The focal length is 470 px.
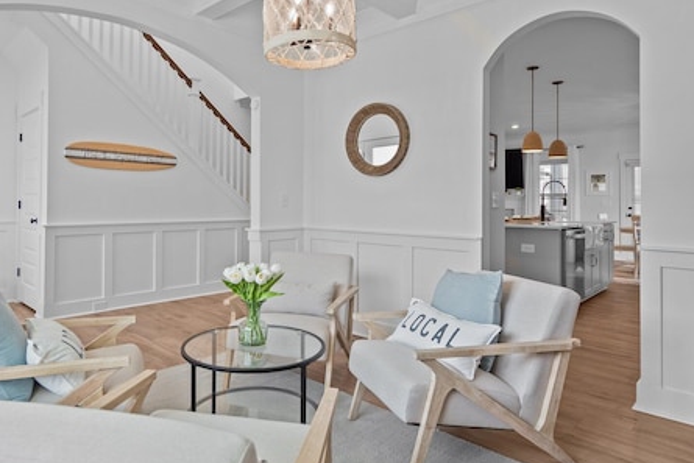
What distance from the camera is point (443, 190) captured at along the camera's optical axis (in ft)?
12.4

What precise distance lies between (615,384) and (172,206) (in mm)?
4477

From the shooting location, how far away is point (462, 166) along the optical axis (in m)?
3.65

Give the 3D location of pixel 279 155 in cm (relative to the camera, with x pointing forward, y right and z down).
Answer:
(448, -66, -75)

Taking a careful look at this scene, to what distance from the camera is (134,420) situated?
0.75 meters

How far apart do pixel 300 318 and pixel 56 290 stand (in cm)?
291

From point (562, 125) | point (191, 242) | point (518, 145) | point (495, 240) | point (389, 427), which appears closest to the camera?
point (389, 427)

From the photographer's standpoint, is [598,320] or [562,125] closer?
[598,320]

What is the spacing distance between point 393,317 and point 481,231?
3.88 ft

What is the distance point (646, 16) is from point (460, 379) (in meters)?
2.38

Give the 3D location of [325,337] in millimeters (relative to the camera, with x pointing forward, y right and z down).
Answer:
(2927, -144, 639)

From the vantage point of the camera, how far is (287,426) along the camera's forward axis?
153 centimetres

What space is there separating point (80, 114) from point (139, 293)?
6.63 feet

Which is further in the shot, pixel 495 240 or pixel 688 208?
pixel 495 240

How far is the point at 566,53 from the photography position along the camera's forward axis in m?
5.14

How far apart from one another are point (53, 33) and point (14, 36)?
1.77ft

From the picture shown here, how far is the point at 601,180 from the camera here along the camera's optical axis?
10110mm

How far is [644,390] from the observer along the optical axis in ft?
9.61

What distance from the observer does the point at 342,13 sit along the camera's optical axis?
7.08 feet

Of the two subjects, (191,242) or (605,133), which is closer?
(191,242)

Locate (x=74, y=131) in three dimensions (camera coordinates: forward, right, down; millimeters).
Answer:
(4458, -2786, -1016)

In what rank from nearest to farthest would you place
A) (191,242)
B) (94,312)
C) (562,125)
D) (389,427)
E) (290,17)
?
(290,17) → (389,427) → (94,312) → (191,242) → (562,125)

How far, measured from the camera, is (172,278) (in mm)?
5351
